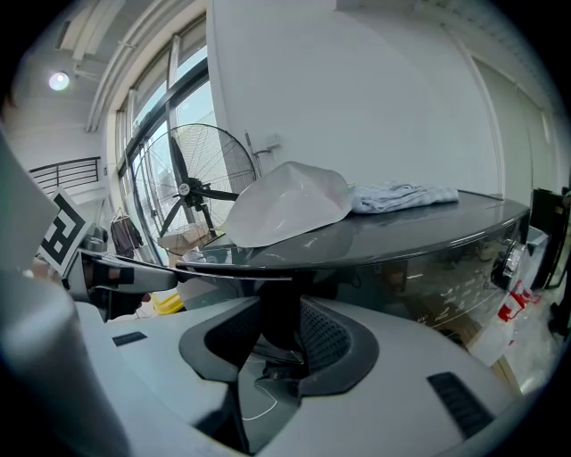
Is distance camera to pixel [282, 134] smaller than 40 inches?
Answer: yes
Could you check which is nearer to the camera, pixel [341, 149] or pixel [374, 208]? Use a full sentence.
Answer: Weighing pixel [341, 149] against pixel [374, 208] for camera distance, the nearer is pixel [374, 208].
Find the distance between pixel [298, 127] and the camera. I need it in inches. Use a full sentence.
Answer: Pixel [298, 127] has a depth from the camera of 26.7 inches.
Find the distance between pixel [299, 157] and the camera. I need it in inches. Use a full sentence.
Answer: Pixel [299, 157] appears at a camera distance of 29.1 inches.
How far into the scene is pixel [358, 142], counting from the camera? I need it in inches. Use a full sentence.
Answer: Seen from the camera, pixel [358, 142] lies at a depth of 24.7 inches.
